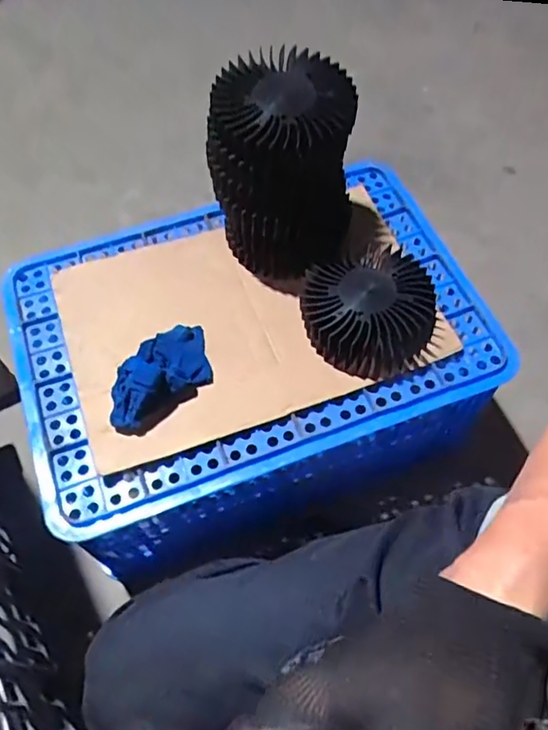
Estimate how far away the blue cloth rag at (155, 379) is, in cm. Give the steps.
Edge pixels: (110, 417), (205, 345)
Real span ~ 14.0 cm
Span in the image = sqrt((205 - 110)**2 + (417 - 345)**2) = 119 px
Focal length ~ 570 px
Distance = focal length * real span / span in the image = 570 * 14.0 / 119 = 67.1 cm
